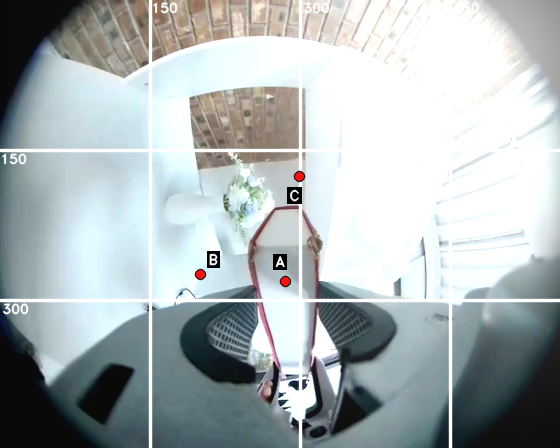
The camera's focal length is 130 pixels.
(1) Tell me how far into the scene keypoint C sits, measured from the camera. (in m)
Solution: 1.014
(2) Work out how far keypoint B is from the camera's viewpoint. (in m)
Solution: 0.509
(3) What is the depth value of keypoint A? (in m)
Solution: 0.090
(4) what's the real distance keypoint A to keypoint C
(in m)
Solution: 1.019
